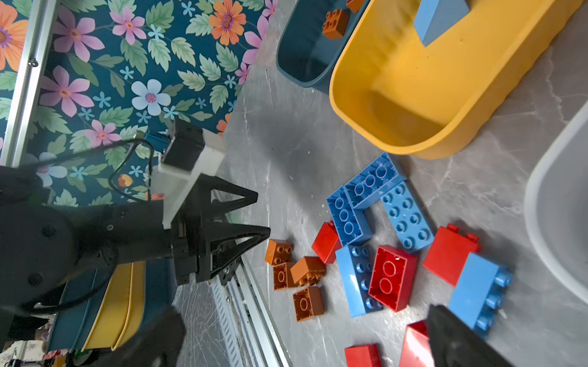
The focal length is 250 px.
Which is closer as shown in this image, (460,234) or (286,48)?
(460,234)

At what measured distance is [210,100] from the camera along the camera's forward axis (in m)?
0.75

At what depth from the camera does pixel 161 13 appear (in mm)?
603

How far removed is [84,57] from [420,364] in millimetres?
825

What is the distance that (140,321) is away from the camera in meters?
0.68

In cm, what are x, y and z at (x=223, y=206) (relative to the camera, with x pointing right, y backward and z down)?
(-8.6, -31.1, 2.6)

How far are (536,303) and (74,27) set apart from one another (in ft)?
2.84

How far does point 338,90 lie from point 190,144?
0.18 meters

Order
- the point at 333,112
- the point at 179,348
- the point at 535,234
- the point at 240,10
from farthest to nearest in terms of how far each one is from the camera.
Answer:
the point at 240,10, the point at 333,112, the point at 535,234, the point at 179,348

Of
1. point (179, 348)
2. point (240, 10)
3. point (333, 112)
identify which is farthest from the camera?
point (240, 10)

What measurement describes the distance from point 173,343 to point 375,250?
22.8 cm

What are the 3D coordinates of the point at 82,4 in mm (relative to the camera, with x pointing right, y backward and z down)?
(-463, -541, -365)

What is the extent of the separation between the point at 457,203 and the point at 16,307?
0.34 m

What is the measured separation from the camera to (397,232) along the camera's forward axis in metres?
0.25

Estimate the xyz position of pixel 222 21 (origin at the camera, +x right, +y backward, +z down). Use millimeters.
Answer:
(-192, -661, -407)

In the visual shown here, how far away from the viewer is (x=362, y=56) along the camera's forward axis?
0.29 m

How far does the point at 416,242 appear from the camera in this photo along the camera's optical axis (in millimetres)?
238

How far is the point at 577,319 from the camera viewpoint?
0.16 metres

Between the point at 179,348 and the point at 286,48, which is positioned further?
the point at 286,48

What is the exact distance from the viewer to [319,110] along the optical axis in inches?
15.98

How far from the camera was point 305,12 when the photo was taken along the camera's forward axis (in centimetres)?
39.5

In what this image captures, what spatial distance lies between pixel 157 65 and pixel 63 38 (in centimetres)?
18.6

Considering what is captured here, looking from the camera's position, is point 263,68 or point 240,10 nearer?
point 263,68
